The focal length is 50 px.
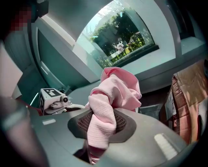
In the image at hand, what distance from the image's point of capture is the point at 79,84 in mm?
1129

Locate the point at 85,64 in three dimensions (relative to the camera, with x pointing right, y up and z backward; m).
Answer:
(-0.206, 0.204, -0.521)

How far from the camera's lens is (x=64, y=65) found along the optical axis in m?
0.849

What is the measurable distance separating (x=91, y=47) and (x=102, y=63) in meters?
0.346

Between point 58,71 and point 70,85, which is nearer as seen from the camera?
point 58,71

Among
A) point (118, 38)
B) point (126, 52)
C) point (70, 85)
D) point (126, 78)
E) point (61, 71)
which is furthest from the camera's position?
point (70, 85)

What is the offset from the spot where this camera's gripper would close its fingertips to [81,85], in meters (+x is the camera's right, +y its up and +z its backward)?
(-0.500, -0.002, -1.000)

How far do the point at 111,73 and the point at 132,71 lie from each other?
1.380 ft

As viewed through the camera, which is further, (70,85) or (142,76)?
(70,85)

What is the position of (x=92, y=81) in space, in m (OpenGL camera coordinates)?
(-0.153, 0.014, -0.696)

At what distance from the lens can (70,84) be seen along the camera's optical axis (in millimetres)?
1356

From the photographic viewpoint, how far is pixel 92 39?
0.583 m

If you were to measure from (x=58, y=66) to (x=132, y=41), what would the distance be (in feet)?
5.119

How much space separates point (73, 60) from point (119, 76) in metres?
0.623

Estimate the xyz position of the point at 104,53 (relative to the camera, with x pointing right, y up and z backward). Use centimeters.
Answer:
(1.9, 46.0, -70.8)

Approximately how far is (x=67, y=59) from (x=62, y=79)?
124.7cm

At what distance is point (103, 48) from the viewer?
655 millimetres

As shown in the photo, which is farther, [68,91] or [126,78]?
[68,91]

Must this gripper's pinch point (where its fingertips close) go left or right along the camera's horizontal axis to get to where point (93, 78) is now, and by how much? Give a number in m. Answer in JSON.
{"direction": "left", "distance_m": 0.130}

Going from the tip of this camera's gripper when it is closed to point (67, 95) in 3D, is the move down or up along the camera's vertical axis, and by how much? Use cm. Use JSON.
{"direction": "down", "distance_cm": 28.6}

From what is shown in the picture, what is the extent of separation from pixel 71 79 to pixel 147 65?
144.6 centimetres

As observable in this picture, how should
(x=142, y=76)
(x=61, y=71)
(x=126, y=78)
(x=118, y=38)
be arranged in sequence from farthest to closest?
(x=61, y=71) → (x=118, y=38) → (x=142, y=76) → (x=126, y=78)

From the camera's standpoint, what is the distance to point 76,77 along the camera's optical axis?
981 mm

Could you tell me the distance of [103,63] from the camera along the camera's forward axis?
832mm

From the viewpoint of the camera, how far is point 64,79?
128.9 centimetres

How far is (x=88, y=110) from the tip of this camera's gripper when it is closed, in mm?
32

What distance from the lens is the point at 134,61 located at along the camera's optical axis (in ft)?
1.725
